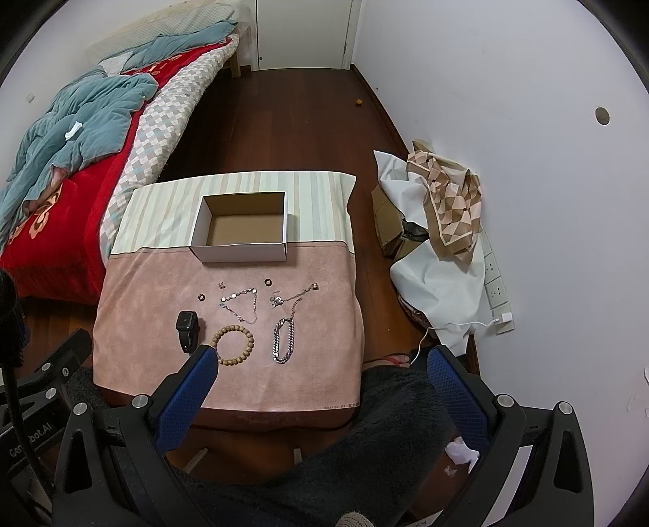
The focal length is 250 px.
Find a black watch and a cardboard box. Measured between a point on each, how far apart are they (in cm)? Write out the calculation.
Black watch: pixel (188, 328), depth ≈ 37.2 cm
Cardboard box: pixel (388, 223), depth ≈ 90.3 cm
Offset in the image plane ≈ 55.2 cm
Depth offset = 90.3 - 37.2 = 53.1 cm
Total distance = √(offset in the image plane² + depth offset²) = √(55.2² + 53.1²) = 76.6 cm
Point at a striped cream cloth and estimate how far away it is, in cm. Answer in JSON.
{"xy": [161, 211], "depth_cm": 51.1}
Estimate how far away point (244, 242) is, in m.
0.494
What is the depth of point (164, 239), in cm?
48.1
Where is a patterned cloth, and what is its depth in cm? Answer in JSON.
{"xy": [163, 121], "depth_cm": 64.1}
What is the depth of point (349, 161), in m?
1.234
